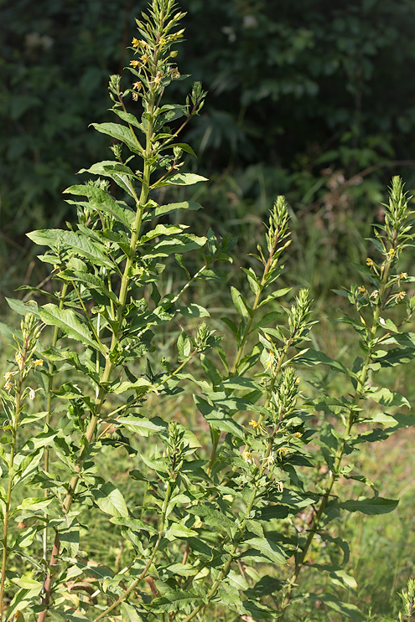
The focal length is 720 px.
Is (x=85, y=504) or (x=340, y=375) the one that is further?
(x=340, y=375)

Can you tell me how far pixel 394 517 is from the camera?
2756mm

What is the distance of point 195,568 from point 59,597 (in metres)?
0.41

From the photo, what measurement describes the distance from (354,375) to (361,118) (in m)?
3.81

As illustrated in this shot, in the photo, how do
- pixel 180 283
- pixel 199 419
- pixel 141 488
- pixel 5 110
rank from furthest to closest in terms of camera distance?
pixel 5 110, pixel 180 283, pixel 199 419, pixel 141 488

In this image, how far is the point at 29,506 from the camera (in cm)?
135

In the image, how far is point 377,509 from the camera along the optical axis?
1642 millimetres

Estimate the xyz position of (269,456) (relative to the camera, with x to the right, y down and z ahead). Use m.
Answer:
(0.12, 0.28, 1.38)

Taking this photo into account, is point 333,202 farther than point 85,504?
Yes

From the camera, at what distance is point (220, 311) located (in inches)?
136

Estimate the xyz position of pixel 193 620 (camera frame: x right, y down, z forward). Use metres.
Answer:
(-0.04, 0.83, 1.91)

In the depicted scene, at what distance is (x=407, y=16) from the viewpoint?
5.06m

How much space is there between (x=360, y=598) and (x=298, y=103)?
3.77 meters

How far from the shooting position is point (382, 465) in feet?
9.90

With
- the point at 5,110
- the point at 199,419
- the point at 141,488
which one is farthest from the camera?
the point at 5,110

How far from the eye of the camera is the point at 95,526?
2.32 metres

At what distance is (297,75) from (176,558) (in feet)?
12.3

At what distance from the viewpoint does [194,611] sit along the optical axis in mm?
1518

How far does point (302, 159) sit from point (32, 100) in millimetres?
1844

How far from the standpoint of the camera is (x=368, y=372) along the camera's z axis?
5.98ft

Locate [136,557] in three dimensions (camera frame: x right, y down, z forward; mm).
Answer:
(-153, 531, 1539)

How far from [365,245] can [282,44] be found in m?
1.45

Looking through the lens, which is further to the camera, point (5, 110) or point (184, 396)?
point (5, 110)
